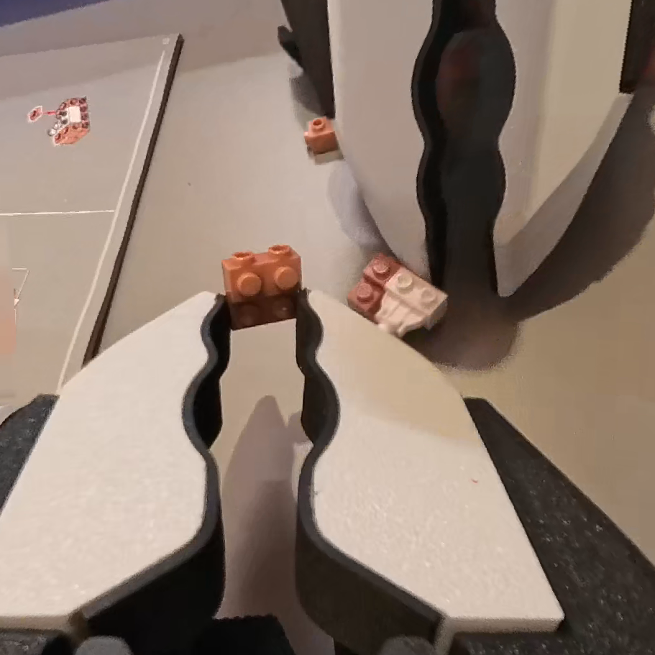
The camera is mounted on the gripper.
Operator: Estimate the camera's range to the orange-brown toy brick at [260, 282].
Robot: It's roughly 121 millimeters from the lens.
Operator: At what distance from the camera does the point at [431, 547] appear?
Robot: Its depth is about 71 millimeters.
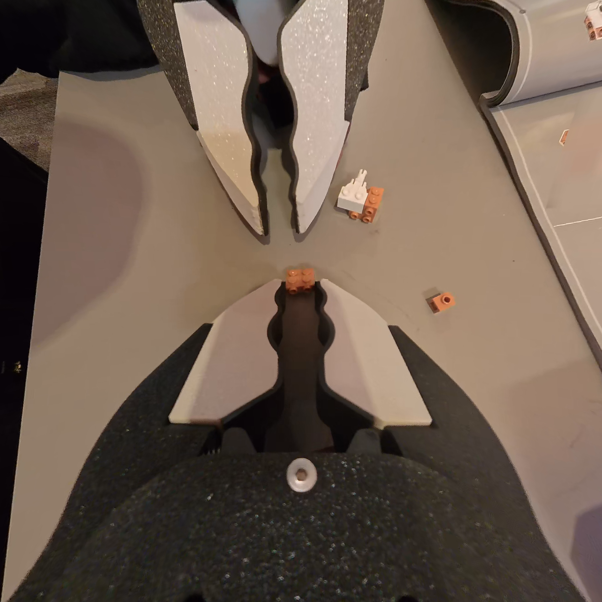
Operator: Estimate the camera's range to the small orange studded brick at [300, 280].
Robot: It's roughly 144 millimeters from the lens.
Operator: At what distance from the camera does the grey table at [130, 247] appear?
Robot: Its depth is about 170 millimeters.
